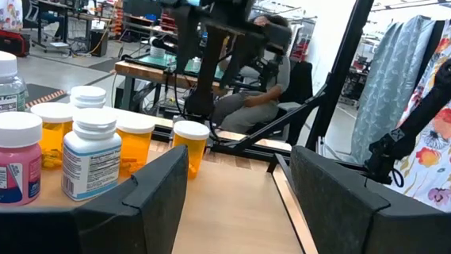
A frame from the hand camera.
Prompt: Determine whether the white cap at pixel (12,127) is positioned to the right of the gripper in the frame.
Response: no

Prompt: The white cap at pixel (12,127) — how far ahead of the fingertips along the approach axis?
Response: Estimated 9.6 cm.

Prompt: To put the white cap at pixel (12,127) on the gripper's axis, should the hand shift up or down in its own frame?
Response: You'd move down.

